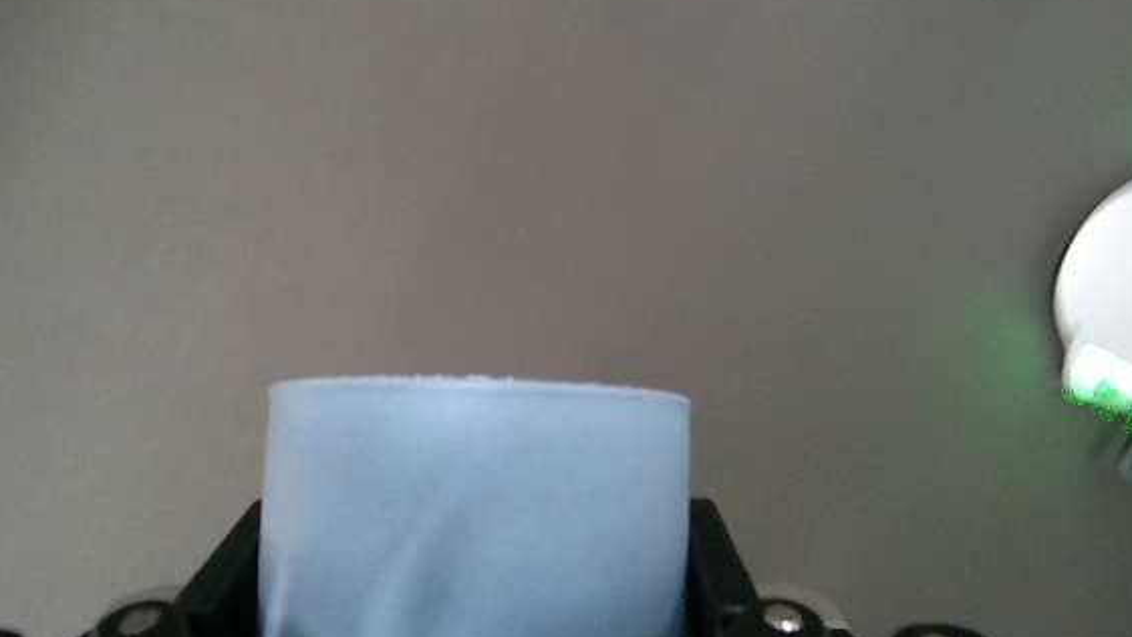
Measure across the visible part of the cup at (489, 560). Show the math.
Physical span ≈ 6.5 cm
Endpoints: (260, 560), (685, 560)
Span in the image = 685 - 260 = 425 px
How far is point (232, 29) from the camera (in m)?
0.50
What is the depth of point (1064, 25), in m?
0.50
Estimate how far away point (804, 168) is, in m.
0.53
